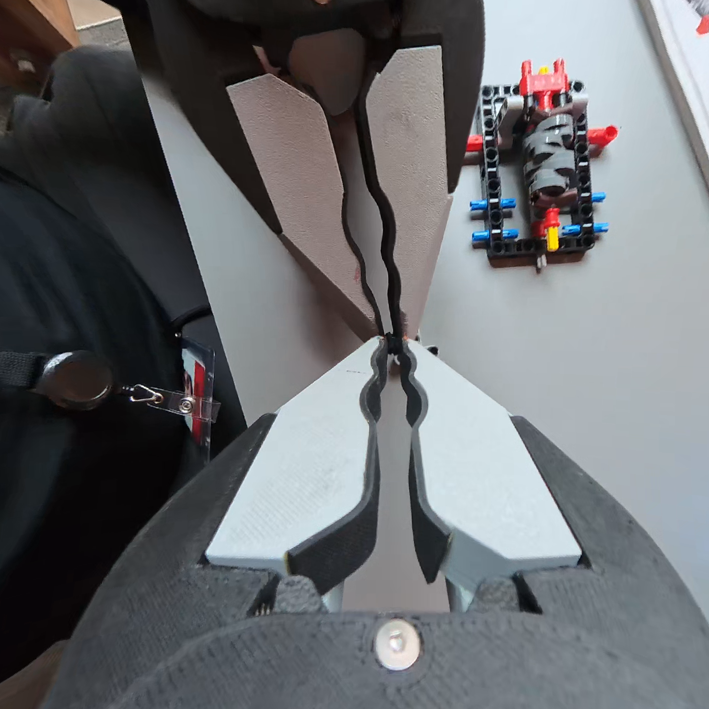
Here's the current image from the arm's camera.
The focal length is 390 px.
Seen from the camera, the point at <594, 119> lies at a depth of 20.8 cm.
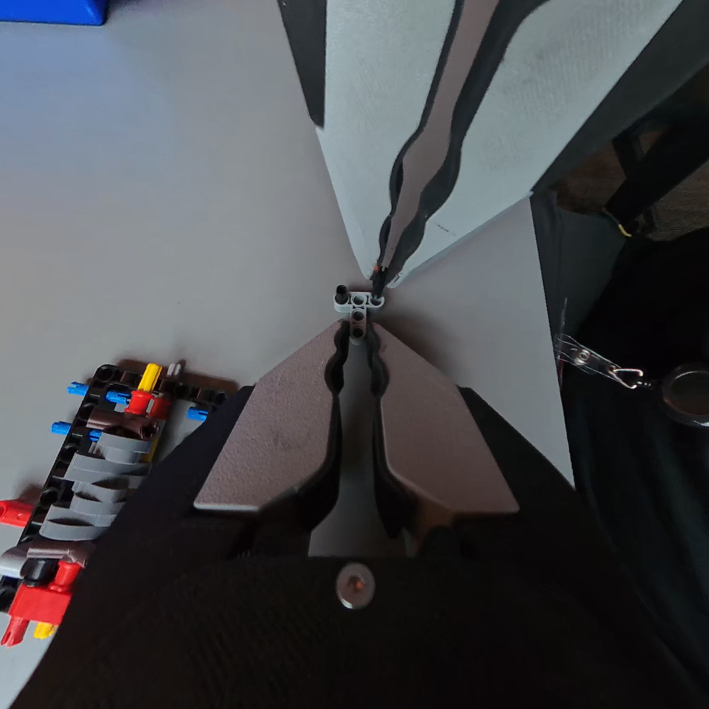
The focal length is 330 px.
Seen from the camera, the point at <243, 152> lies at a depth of 17.6 cm.
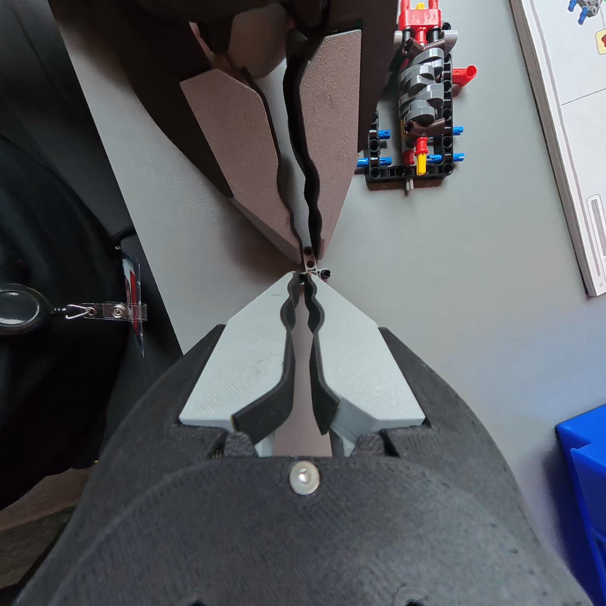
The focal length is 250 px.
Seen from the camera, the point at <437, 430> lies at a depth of 6.2 cm.
